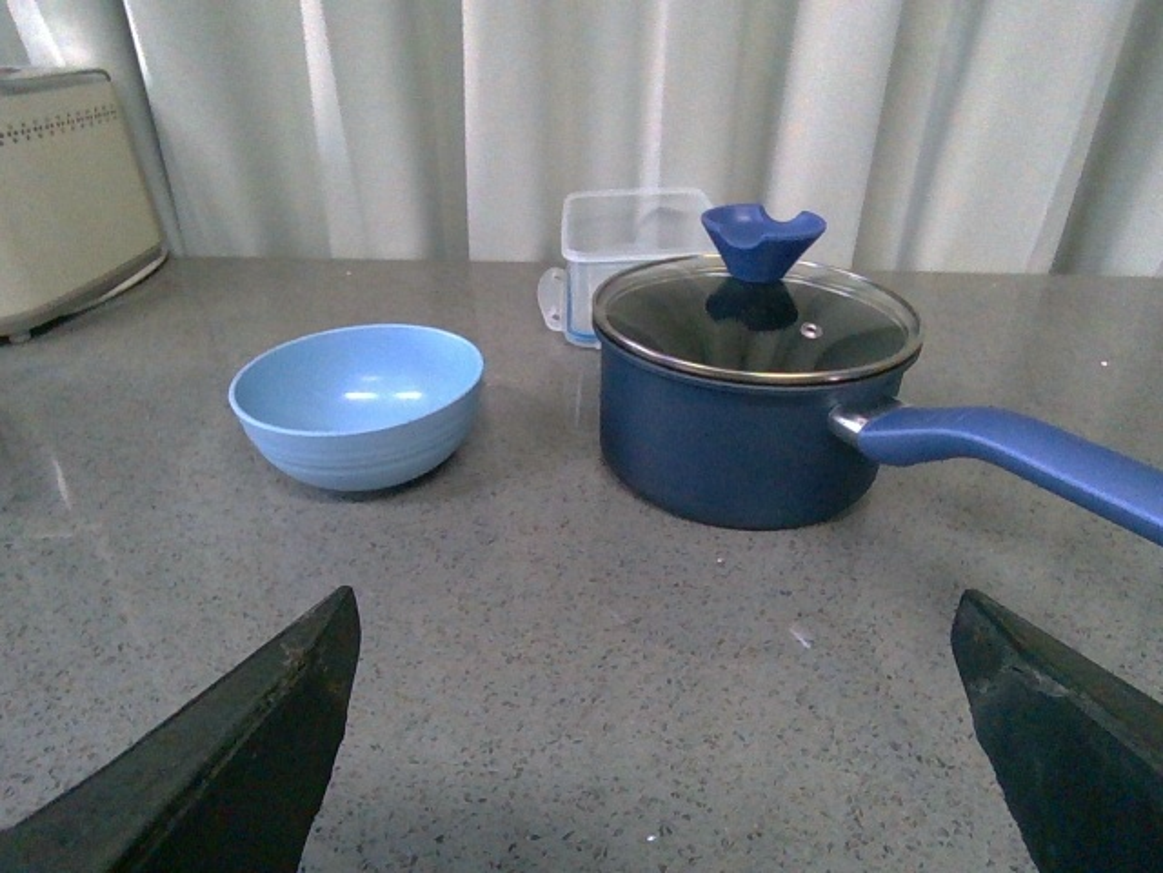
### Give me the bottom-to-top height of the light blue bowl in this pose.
2.3 inches.

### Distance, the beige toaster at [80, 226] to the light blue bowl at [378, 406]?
15.2 inches.

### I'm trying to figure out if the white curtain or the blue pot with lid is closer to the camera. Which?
The blue pot with lid.

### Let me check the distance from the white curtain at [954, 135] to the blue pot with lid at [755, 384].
20.8 inches.

